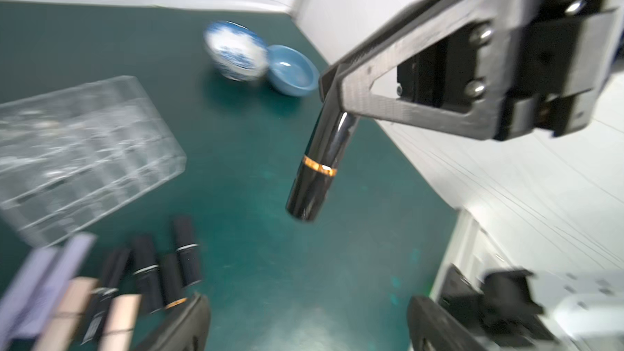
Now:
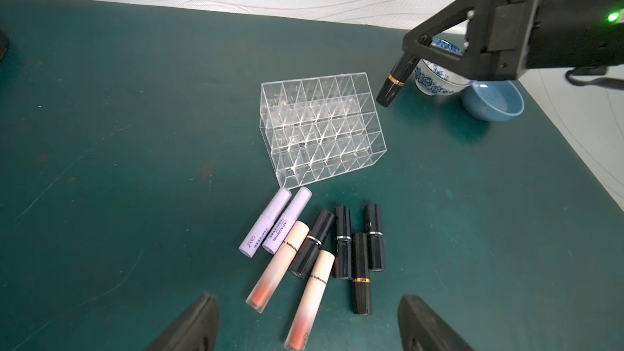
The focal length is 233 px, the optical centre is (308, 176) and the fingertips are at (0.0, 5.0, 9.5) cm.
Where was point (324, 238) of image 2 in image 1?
[120, 281]
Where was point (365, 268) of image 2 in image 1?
[177, 289]
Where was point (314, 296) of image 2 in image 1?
out of view
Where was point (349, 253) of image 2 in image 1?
[155, 283]
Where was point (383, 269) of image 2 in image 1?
[202, 279]
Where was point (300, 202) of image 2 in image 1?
[73, 254]
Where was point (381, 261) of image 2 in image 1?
[197, 273]
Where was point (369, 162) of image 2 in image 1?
[175, 170]
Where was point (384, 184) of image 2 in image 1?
[197, 189]
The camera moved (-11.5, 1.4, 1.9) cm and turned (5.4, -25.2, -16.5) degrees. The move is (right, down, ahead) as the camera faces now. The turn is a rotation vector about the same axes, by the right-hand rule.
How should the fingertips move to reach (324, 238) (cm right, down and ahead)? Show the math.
In image 1: (120, 281)
Lens distortion: small
Without the rotation = (120, 281) rotated by (-5.4, 25.2, 16.5) degrees = (228, 247)
Shift in x = 228 - 324 = -96 px
Pixels from centre = 228 - 308 = -80 px
Depth = (focal length * move right - pixels from centre * move ahead) / shift = (233 * (-11.5) - (-80) * 1.9) / (-96) = (-2679.5 - (-152)) / (-96) = -2527.5 / (-96) = 26.3 cm
Right of the camera ~ 1.8 cm
Down from the camera ~ 6.6 cm
From the fingertips = (right, down, depth) - fingertips = (1.8, 6.6, 26.3) - (0.0, 5.0, 9.5) = (1.8, 1.6, 16.8) cm
Would closing now pinch that exact spot? no
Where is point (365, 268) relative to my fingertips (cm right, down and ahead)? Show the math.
In image 1: (177, 289)
Lens distortion: small
Without the rotation = (177, 289) rotated by (-5.4, 25.2, 16.5) degrees = (262, 273)
Shift in x = 262 - 365 = -103 px
Pixels from centre = 262 - 308 = -46 px
Depth = (focal length * move right - pixels from centre * move ahead) / shift = (233 * (-11.5) - (-46) * 1.9) / (-103) = (-2679.5 - (-87.4)) / (-103) = -2592.1 / (-103) = 25.2 cm
Right of the camera ~ 6.1 cm
Down from the camera ~ 9.2 cm
From the fingertips = (right, down, depth) - fingertips = (6.1, 9.2, 25.2) - (0.0, 5.0, 9.5) = (6.1, 4.2, 15.7) cm
Would closing now pinch that exact spot? no
